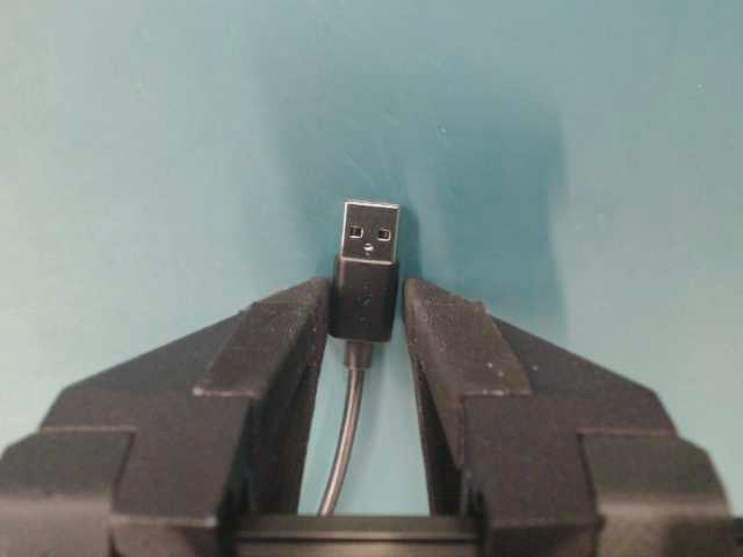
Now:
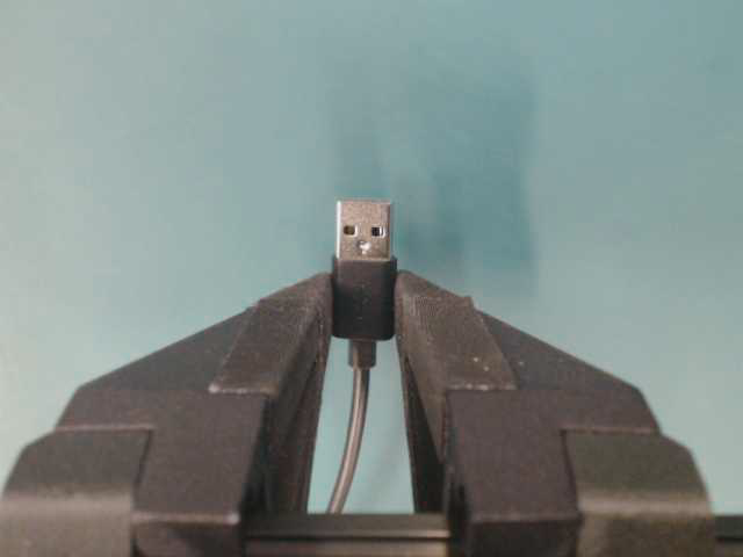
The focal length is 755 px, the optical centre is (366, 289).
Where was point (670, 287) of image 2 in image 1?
[696, 246]
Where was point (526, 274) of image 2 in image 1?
[528, 249]
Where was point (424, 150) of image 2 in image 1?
[395, 123]
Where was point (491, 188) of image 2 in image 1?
[477, 157]
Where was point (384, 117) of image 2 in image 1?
[346, 92]
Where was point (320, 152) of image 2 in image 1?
[281, 140]
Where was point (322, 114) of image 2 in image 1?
[277, 97]
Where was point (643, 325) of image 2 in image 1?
[670, 293]
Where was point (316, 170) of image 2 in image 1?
[278, 160]
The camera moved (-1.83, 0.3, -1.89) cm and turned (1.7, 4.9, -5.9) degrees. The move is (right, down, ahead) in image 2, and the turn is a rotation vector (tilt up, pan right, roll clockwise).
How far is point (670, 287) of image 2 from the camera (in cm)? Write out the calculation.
Match in image 1: (696, 246)
Lens distortion: small
Corrected for the turn = (696, 246) rotated by (-1.7, -4.9, 5.9) degrees = (623, 299)
Disparity in x = 623 - 670 = -47 px
Pixels from centre = 623 - 366 = 257 px
Depth = (focal length * move right - pixels from centre * move ahead) / disparity = (755 * (-1.83) - 257 * (-1.89)) / (-47) = (-1381.65 - (-485.73)) / (-47) = -895.92 / (-47) = 19.1 cm
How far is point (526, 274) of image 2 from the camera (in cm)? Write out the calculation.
Match in image 1: (528, 249)
Lens distortion: small
Corrected for the turn = (528, 249) rotated by (-1.7, -4.9, 5.9) degrees = (464, 285)
Disparity in x = 464 - 526 = -62 px
Pixels from centre = 464 - 366 = 98 px
Depth = (focal length * move right - pixels from centre * move ahead) / disparity = (755 * (-1.83) - 98 * (-1.89)) / (-62) = (-1381.65 - (-185.22)) / (-62) = -1196.43 / (-62) = 19.3 cm
